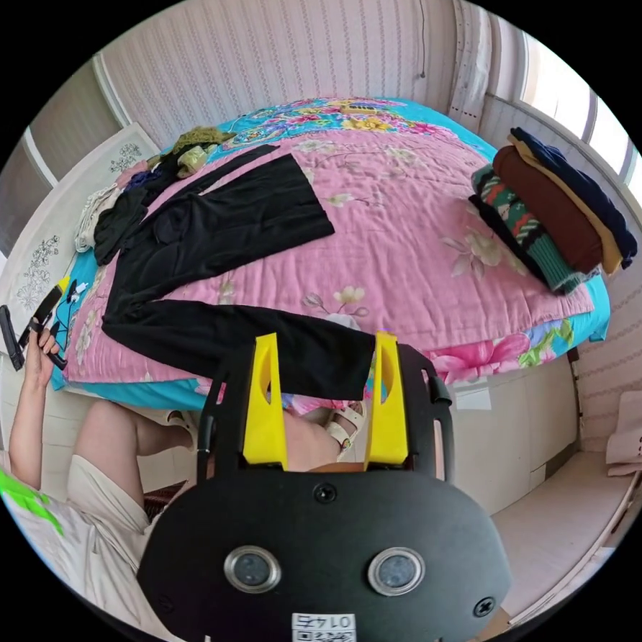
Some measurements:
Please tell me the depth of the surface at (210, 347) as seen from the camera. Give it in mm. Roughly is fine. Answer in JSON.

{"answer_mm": 343}

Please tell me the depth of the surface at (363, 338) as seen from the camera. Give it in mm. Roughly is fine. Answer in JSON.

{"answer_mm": 315}

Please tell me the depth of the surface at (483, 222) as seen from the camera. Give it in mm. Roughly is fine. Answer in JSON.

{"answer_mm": 394}

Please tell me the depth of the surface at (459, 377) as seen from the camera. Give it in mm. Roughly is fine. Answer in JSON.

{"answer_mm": 327}

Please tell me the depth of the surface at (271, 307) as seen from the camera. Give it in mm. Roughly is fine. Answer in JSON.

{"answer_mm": 364}

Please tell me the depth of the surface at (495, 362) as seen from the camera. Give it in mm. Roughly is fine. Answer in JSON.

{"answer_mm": 309}

